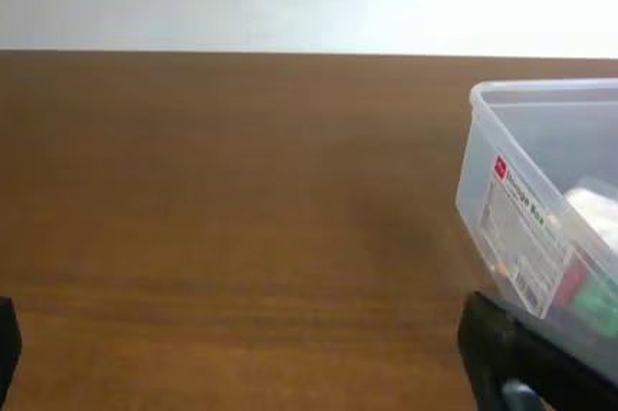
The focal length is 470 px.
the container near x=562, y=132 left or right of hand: right
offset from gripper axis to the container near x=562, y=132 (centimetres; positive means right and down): 22.9, 6.0
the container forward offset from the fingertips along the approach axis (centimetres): 23.5
